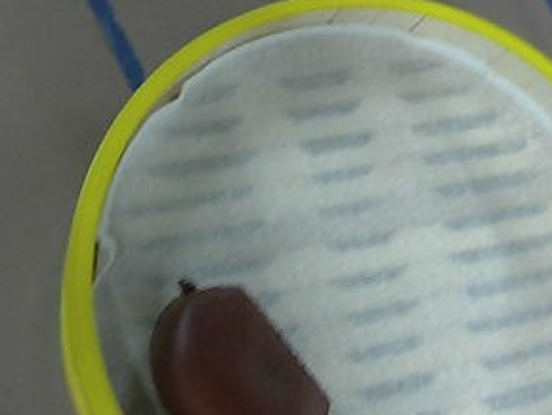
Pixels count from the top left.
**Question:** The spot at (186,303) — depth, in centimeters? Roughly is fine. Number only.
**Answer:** 31

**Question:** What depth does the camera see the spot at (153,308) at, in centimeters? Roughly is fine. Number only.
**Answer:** 32

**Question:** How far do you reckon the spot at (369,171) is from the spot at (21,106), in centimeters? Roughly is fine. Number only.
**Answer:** 17

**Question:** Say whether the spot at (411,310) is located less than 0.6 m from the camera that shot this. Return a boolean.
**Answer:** true

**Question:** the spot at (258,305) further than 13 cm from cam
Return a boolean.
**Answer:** true

